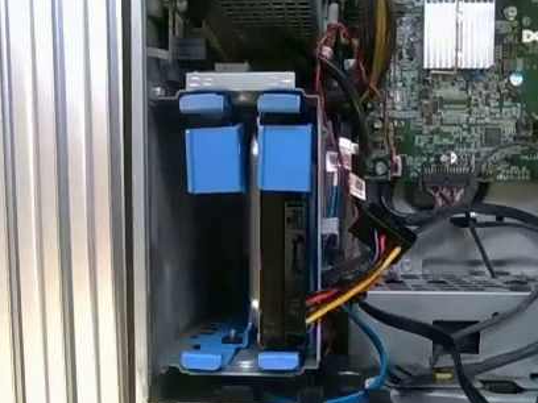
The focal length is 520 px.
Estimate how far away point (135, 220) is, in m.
0.206
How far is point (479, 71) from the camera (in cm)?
33.6
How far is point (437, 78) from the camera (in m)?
0.337
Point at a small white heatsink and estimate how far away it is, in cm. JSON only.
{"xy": [459, 25], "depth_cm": 32.9}
